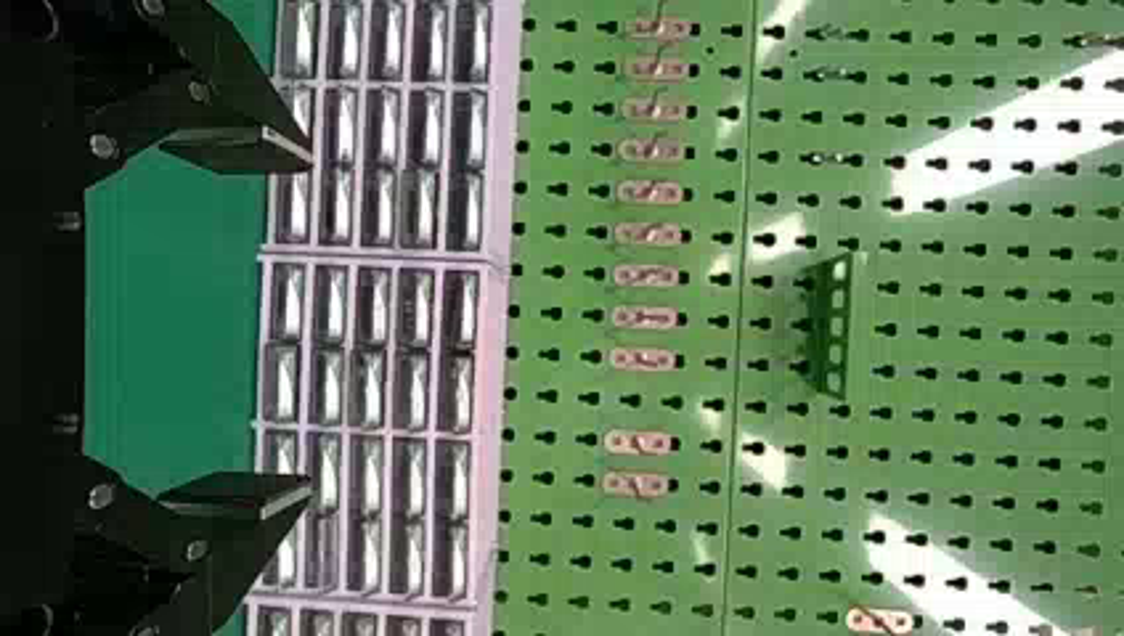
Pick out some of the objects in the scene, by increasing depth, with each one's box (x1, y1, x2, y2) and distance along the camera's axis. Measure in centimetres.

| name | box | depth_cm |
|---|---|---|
| silver metal piece | [400, 170, 440, 249] | 53.2 |
| silver metal piece | [353, 352, 384, 429] | 53.4 |
| silver metal piece | [400, 270, 435, 347] | 53.5 |
| silver metal piece | [265, 347, 300, 421] | 53.6 |
| silver metal piece | [448, 358, 475, 435] | 53.6 |
| silver metal piece | [313, 350, 345, 424] | 53.7 |
| silver metal piece | [358, 440, 384, 517] | 54.0 |
| silver metal piece | [368, 87, 400, 167] | 54.1 |
| silver metal piece | [273, 265, 305, 342] | 54.1 |
| silver metal piece | [358, 268, 390, 344] | 54.4 |
| silver metal piece | [315, 268, 347, 342] | 54.4 |
| silver metal piece | [612, 265, 679, 289] | 68.1 |
| silver metal piece | [612, 307, 679, 331] | 68.1 |
| silver metal piece | [615, 223, 684, 246] | 68.3 |
| green pegboard | [498, 0, 1124, 636] | 68.3 |

